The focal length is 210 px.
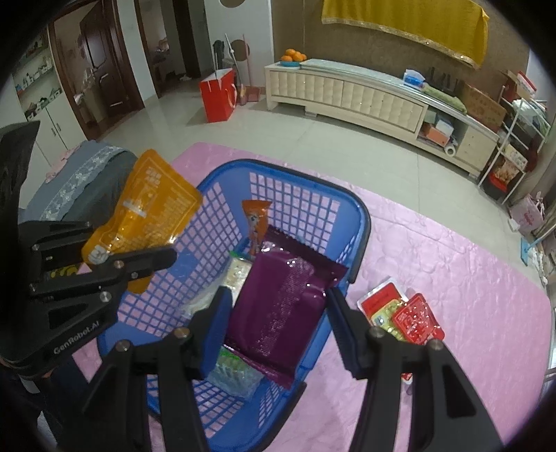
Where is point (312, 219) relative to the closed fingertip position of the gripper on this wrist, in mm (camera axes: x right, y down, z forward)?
(37, -55, 111)

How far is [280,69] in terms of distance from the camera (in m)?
1.108

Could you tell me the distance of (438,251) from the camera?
28.7 centimetres

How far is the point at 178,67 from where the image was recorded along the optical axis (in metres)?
2.323

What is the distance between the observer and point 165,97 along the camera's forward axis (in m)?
1.966

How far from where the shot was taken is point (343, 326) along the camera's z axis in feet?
0.287

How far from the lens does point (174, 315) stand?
225 mm

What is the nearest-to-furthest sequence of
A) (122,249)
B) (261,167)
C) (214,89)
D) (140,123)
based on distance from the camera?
(122,249), (261,167), (214,89), (140,123)

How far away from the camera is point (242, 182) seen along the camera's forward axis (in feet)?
0.801

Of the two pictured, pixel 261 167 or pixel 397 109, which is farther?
pixel 397 109

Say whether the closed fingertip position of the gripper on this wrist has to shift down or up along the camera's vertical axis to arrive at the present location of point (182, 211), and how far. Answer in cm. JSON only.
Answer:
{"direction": "up", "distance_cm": 5.4}

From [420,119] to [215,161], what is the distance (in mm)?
1272

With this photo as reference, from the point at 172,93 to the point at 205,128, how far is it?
4.808 ft

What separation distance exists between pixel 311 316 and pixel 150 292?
16.7 centimetres

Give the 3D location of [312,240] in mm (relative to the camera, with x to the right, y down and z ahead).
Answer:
(40, 5, 257)

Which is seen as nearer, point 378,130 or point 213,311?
point 213,311

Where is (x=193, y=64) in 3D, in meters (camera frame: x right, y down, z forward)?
(-1.231, -2.461, 2.129)

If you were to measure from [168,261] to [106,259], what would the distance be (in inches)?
1.89

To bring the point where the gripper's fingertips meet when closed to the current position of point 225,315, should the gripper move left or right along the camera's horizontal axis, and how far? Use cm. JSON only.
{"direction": "left", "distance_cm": 3.0}

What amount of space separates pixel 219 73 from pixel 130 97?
1.538 meters

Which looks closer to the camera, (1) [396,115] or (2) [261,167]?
(2) [261,167]

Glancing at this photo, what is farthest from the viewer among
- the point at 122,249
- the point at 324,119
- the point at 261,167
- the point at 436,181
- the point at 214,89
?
the point at 324,119

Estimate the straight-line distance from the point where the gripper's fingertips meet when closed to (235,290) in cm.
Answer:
10.8

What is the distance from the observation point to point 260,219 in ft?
0.859

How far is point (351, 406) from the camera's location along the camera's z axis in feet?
0.600

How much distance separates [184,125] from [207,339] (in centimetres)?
175.6

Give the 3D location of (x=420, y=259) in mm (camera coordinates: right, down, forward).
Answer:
(224, 38, 283)
